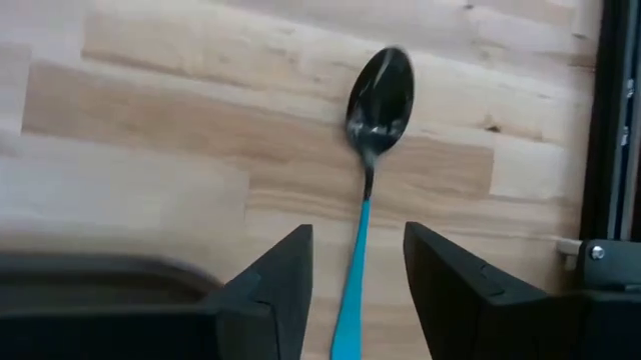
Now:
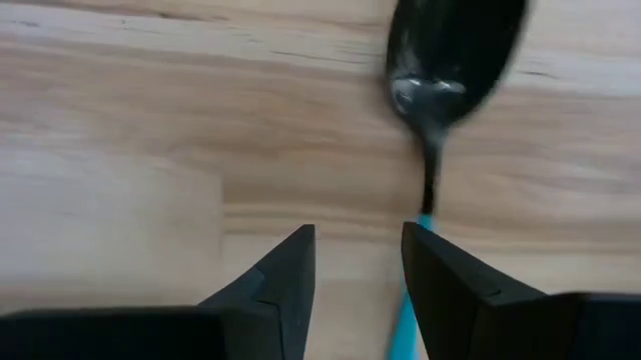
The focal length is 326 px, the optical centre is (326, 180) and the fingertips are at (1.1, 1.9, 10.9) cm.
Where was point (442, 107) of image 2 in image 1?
[375, 142]
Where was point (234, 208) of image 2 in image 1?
[255, 192]
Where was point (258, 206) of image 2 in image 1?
[269, 192]
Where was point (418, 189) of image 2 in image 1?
[361, 188]
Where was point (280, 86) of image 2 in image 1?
[289, 126]
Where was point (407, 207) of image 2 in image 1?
[355, 198]
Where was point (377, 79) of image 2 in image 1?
[341, 126]
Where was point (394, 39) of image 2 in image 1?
[351, 104]
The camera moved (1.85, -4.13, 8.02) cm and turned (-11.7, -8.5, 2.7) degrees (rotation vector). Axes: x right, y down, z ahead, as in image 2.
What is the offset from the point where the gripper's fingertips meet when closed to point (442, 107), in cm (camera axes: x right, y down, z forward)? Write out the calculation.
Match in image 1: (375, 142)
Lens distortion: small
With the camera's turn undone = (375, 142) rotated by (11.7, 8.5, -2.7) degrees = (426, 65)
Shift in y = 65 - 107 = -42 px
Pixels from centre = 65 - 180 = -115 px
Depth = (focal length * move down - pixels from centre * move ahead) / shift = (326 * (-4.13) - (-115) * 8.02) / (-42) = (-1346.38 - (-922.3)) / (-42) = -424.08 / (-42) = 10.1 cm
Right of the camera = (x - centre x) * depth / focal length = (442 - 326) * 10.1 / 326 = 3.6 cm
Down from the camera = (y - centre y) * depth / focal length = (107 - 180) * 10.1 / 326 = -2.3 cm
From the fingertips = (right, down, depth) - fingertips = (3.6, -2.3, 10.1) - (1.1, 1.9, 10.9) = (2.5, -4.2, -0.8) cm
If I closed now, would that point be between the fingertips? no
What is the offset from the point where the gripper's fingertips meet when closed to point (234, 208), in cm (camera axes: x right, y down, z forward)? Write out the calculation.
Match in image 1: (255, 192)
Lens distortion: small
With the camera's turn undone = (255, 192) rotated by (11.7, 8.5, -2.7) degrees = (303, 127)
Shift in y = 127 - 208 = -81 px
Pixels from centre = 127 - 180 = -53 px
Depth = (focal length * move down - pixels from centre * move ahead) / shift = (326 * (-4.13) - (-53) * 8.02) / (-81) = (-1346.38 - (-425.06)) / (-81) = -921.32 / (-81) = 11.4 cm
Right of the camera = (x - centre x) * depth / focal length = (234 - 326) * 11.4 / 326 = -3.2 cm
Down from the camera = (y - centre y) * depth / focal length = (208 - 180) * 11.4 / 326 = 1.0 cm
From the fingertips = (right, down, depth) - fingertips = (-3.2, 1.0, 11.4) - (1.1, 1.9, 10.9) = (-4.3, -0.9, 0.5) cm
If I closed now, would that point be between the fingertips? maybe
